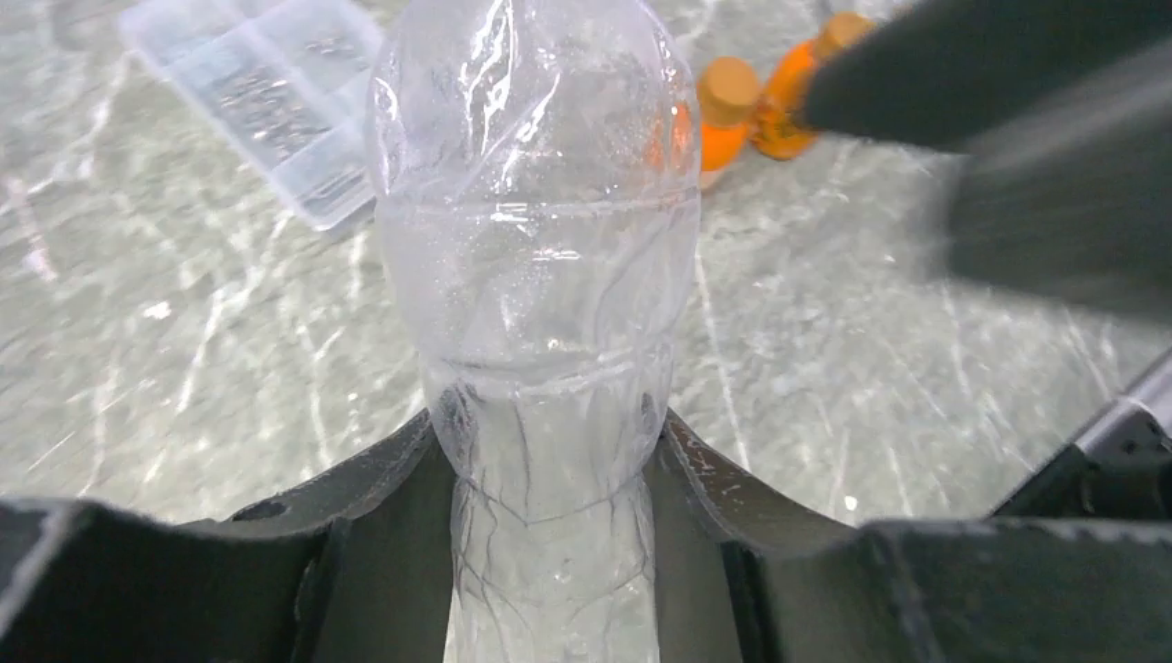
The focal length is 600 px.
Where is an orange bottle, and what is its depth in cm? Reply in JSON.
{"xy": [730, 86], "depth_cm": 38.6}
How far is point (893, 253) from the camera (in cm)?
52.5
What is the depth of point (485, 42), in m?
0.085
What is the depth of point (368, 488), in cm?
8.5
